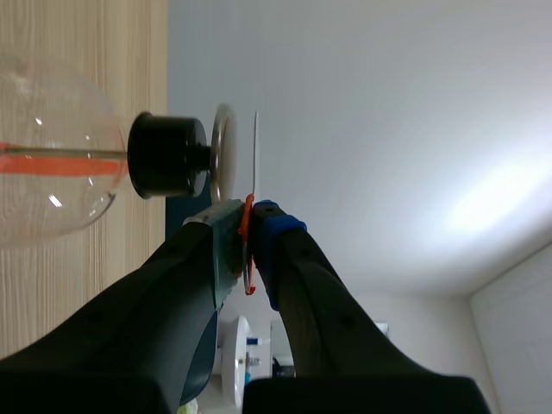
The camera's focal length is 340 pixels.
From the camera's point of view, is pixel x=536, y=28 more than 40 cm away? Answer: Yep.
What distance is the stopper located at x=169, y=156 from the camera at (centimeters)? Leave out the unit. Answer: 13.9
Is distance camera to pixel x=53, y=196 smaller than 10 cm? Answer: Nope.
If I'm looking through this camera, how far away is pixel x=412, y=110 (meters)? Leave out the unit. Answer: 1.326
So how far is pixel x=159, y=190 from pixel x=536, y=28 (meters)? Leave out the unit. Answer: 1.376
